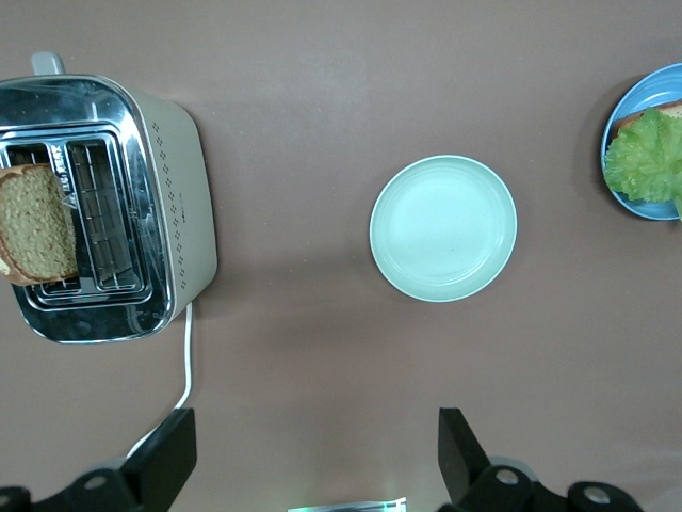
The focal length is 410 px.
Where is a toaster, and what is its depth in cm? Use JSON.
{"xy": [176, 204], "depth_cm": 42.0}
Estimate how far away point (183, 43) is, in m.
0.512
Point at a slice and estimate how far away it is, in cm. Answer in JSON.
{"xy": [37, 224], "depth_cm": 36.8}
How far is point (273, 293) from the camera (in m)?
0.588
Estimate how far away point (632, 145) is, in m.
0.526
